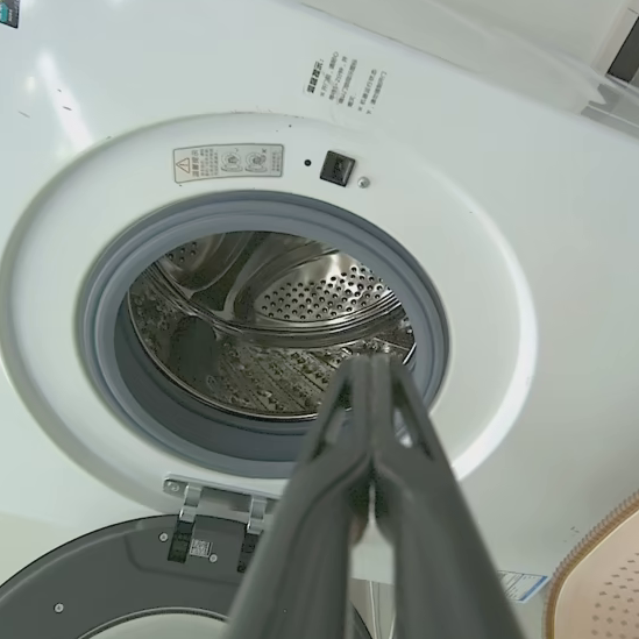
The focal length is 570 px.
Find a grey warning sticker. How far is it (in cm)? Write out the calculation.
Pixel: (229, 158)
Edges: (172, 165), (283, 157)
Span in the image = √((283 − 172)² + (165 − 157)²) = 111 px
True span ≈ 8.2 cm
Distance from the camera = focal length × true span ÷ span in the image = 570 × 8.2 ÷ 111 = 42.1 cm
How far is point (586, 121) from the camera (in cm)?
39.3
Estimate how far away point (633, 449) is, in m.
0.611
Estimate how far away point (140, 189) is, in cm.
43.2
